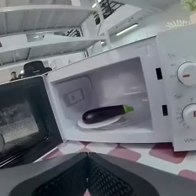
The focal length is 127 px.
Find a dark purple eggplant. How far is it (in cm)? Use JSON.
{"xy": [106, 113], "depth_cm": 37.7}
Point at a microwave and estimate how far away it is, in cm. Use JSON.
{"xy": [182, 92], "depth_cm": 19.7}
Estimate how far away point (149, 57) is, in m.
0.239
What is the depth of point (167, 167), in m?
0.209
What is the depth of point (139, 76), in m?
0.509
